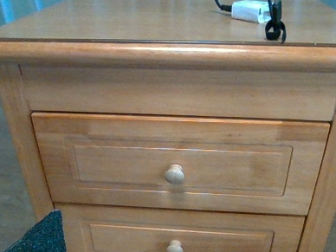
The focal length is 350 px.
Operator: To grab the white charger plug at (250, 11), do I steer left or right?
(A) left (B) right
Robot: (B) right
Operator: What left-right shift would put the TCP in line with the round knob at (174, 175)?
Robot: 0.4 cm to the left
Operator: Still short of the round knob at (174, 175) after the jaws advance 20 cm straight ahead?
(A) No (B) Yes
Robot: (B) Yes
